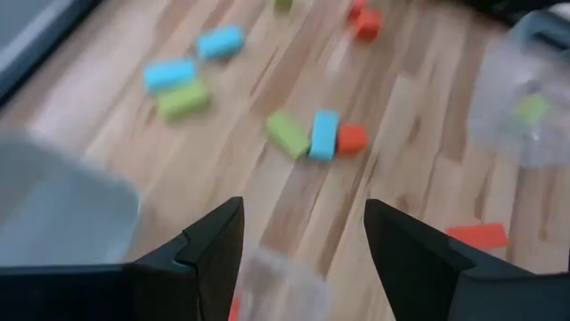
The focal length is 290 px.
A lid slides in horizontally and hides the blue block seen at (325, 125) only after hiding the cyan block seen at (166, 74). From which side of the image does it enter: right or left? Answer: left
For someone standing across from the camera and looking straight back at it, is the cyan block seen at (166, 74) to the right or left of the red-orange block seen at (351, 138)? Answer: right
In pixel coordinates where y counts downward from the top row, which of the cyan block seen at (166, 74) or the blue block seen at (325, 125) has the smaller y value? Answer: the cyan block
